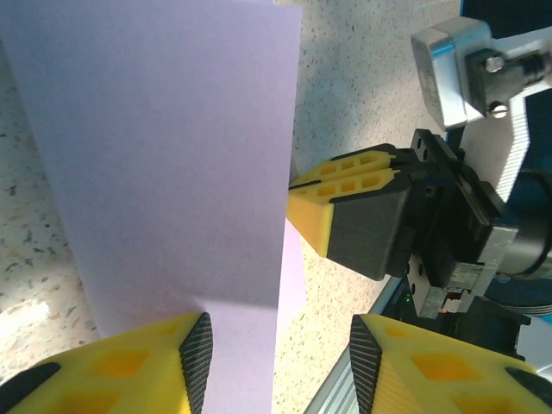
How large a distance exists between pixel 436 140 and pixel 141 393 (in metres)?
0.196

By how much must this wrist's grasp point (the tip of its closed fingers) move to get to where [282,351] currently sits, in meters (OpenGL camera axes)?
(0.003, -0.067, -0.140)

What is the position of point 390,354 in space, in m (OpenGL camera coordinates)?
(0.023, -0.029, -0.066)

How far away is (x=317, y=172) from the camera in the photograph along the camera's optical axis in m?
0.200

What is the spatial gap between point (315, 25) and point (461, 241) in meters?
0.144

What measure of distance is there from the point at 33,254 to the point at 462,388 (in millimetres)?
112

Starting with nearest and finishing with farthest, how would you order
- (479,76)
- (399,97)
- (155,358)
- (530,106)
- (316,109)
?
(155,358) → (479,76) → (316,109) → (399,97) → (530,106)

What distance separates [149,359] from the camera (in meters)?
0.065

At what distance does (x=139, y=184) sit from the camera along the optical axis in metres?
0.084

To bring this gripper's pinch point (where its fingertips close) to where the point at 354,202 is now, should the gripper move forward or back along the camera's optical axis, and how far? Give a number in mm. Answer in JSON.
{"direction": "forward", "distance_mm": 69}

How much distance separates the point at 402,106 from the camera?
14.04 inches

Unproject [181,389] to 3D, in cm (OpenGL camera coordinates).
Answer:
(-1.9, -3.8, -6.9)

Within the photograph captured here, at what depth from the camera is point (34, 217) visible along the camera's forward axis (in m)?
0.096

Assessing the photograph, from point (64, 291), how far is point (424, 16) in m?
0.424

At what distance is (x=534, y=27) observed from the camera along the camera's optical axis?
0.520m

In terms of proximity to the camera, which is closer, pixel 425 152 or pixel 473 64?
pixel 473 64

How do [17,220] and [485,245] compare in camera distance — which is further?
[485,245]

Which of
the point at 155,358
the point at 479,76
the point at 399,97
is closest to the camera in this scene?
the point at 155,358

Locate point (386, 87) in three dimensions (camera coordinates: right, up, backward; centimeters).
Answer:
(10.2, 11.0, -30.8)

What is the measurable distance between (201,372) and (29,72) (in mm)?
84

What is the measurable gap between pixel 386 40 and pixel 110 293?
294 millimetres

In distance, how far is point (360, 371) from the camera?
0.274 ft

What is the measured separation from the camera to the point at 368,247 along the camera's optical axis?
6.86 inches

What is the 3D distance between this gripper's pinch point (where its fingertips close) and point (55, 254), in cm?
7.3

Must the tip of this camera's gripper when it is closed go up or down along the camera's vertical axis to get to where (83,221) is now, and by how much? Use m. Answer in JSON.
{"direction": "up", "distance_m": 0.030}

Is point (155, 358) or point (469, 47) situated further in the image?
point (469, 47)

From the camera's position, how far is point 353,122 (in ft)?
0.860
